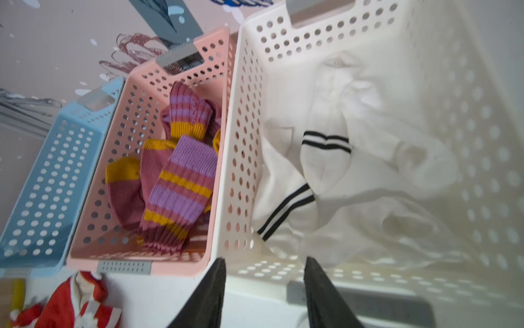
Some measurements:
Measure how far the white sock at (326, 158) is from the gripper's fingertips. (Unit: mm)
about 145 millimeters
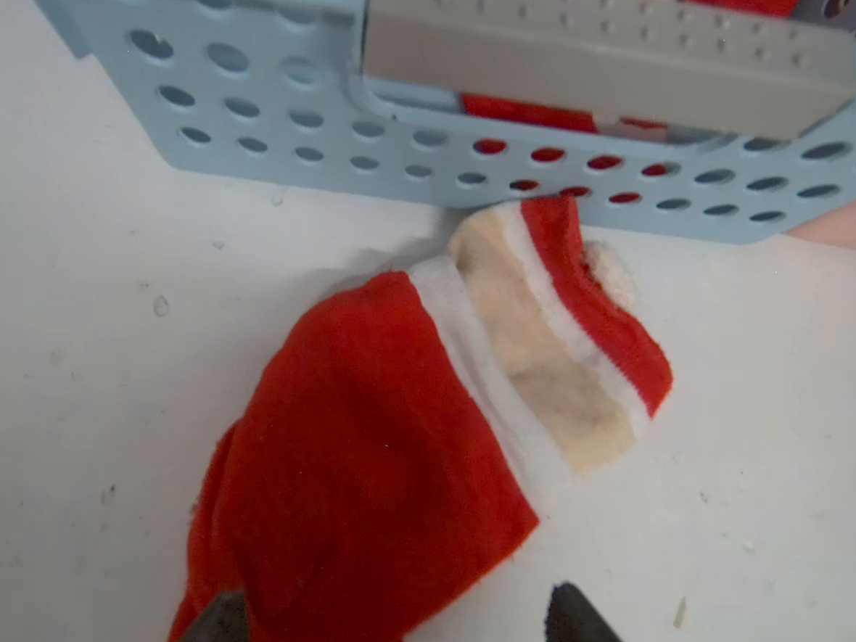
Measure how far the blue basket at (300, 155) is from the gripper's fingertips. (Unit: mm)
about 104 millimeters
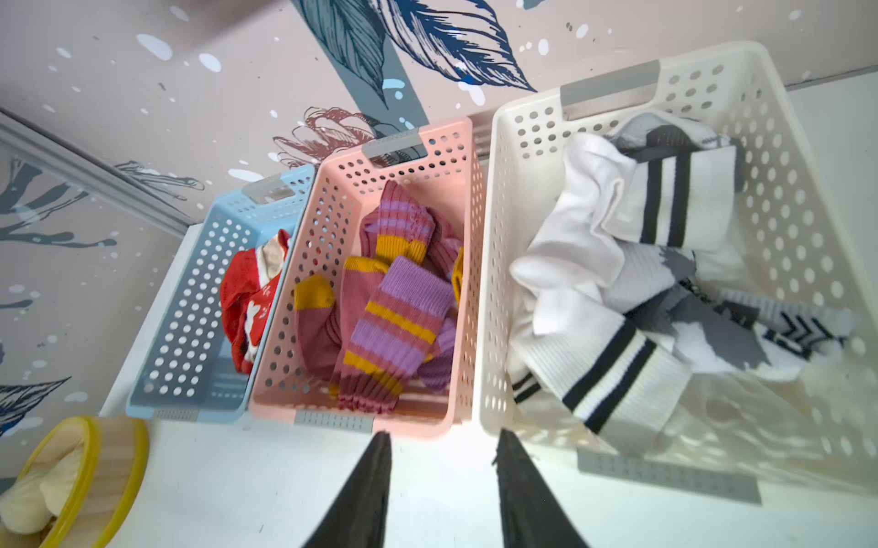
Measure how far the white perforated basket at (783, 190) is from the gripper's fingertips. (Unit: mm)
about 269 millimeters
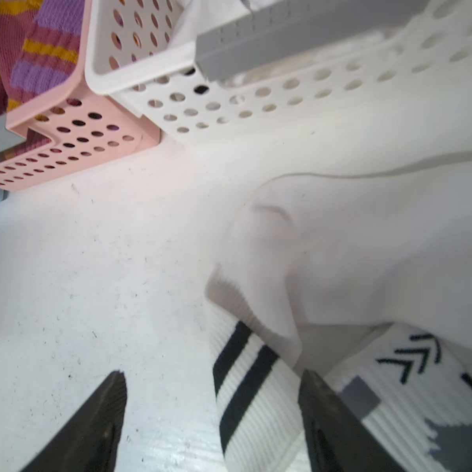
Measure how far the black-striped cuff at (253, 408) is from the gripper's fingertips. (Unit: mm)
about 51 millimeters
